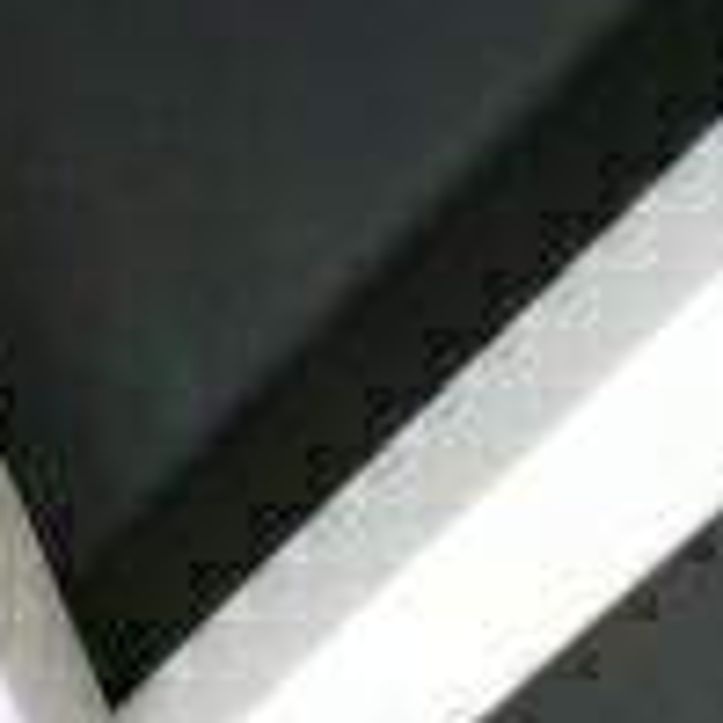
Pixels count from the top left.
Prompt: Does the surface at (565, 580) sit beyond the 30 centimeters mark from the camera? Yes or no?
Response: no

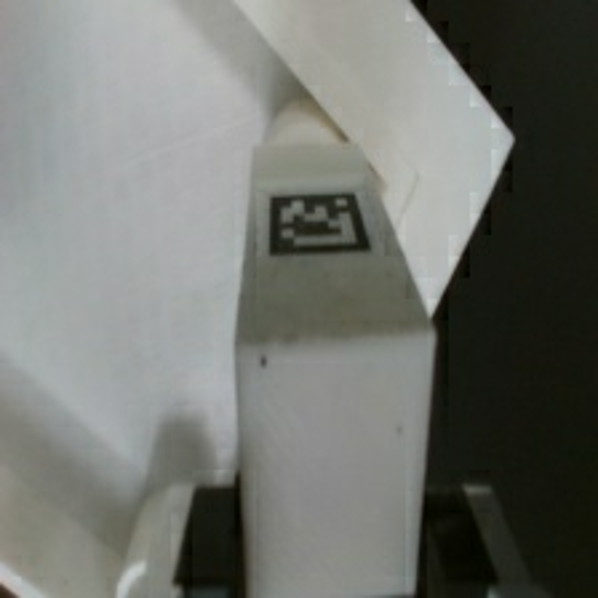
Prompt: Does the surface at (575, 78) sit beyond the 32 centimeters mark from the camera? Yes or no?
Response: no

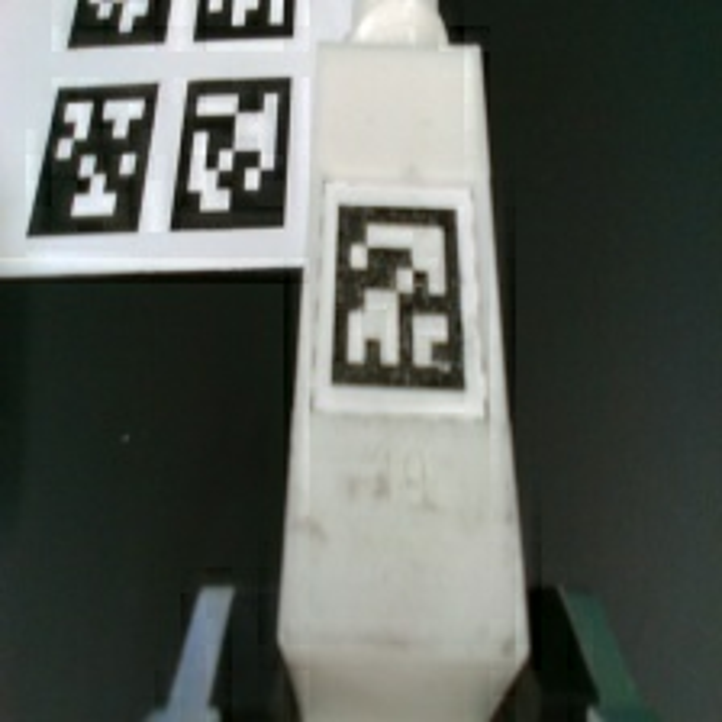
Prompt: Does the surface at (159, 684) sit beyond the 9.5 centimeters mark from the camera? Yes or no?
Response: yes

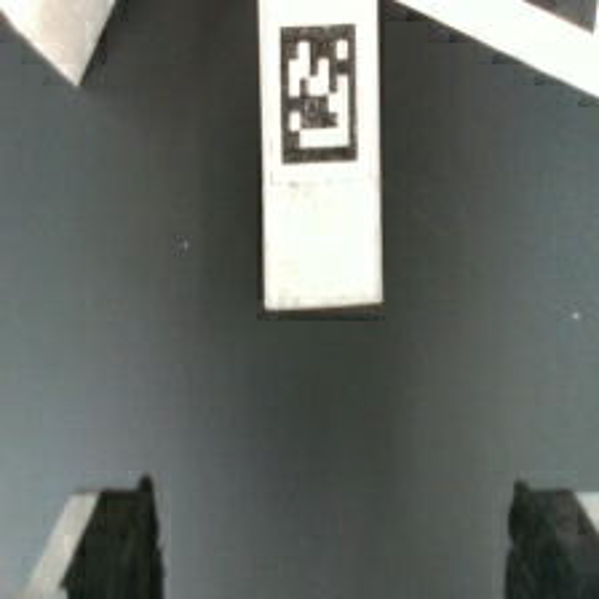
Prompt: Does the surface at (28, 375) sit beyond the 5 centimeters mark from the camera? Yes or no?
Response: yes

